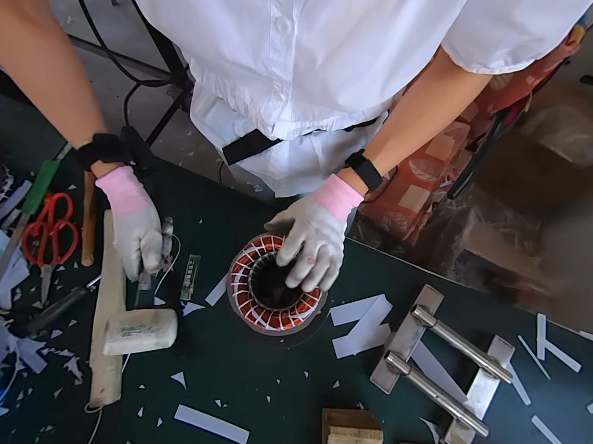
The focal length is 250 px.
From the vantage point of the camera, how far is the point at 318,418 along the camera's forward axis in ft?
1.384

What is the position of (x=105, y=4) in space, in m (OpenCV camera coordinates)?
(-1.055, -1.202, 1.380)

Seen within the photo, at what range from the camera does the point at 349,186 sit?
0.344m

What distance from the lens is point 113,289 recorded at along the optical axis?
440 millimetres

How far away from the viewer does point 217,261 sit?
20.88 inches

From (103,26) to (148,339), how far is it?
5.648ft

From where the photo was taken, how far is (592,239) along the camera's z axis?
101.1 centimetres

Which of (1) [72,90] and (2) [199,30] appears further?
(1) [72,90]

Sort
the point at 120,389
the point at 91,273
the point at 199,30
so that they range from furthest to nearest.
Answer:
the point at 91,273 → the point at 120,389 → the point at 199,30

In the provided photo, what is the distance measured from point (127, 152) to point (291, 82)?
25.4cm

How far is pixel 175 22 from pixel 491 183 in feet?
4.822

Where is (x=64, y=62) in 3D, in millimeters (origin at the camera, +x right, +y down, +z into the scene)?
(-269, -185, 289)

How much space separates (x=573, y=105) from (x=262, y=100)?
1443 mm

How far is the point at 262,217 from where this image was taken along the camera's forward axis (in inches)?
23.43

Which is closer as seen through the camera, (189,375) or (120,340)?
(120,340)

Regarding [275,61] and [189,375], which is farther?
[189,375]

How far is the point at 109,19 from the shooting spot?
1.357 m

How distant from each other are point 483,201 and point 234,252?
130.0 centimetres

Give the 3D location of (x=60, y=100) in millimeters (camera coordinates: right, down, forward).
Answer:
(-267, -137, 283)

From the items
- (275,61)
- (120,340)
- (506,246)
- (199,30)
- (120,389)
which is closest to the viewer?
(199,30)

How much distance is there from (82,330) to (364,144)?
0.599 meters

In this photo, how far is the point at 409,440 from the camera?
1.375 ft

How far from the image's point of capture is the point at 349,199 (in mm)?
351
